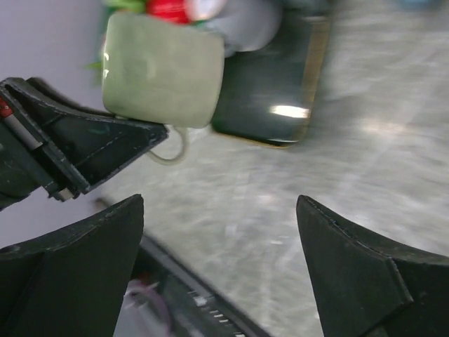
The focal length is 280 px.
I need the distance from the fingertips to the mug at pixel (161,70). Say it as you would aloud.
Four inches.
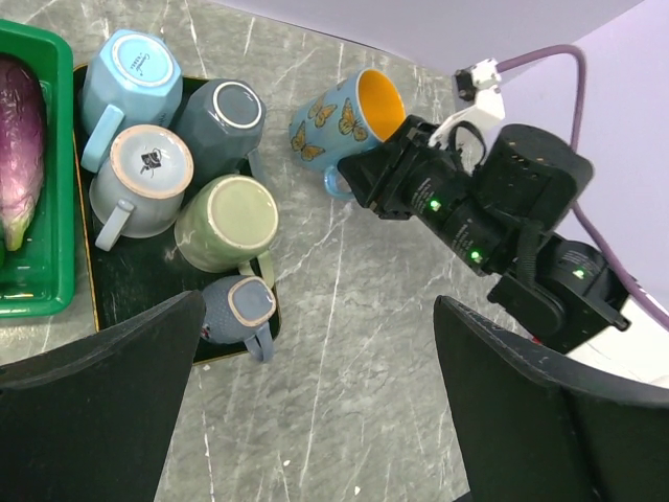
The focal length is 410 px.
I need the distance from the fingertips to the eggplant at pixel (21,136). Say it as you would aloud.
Fourteen inches.
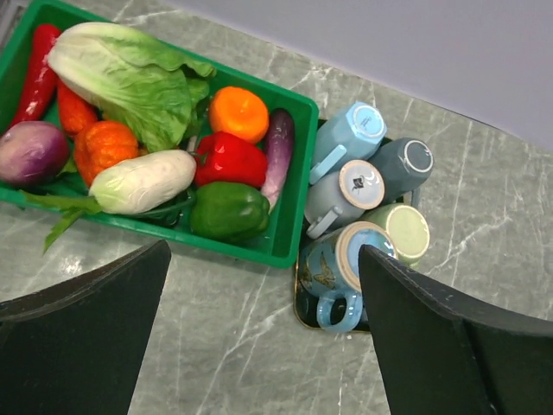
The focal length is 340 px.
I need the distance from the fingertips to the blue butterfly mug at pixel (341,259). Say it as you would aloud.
Nine inches.
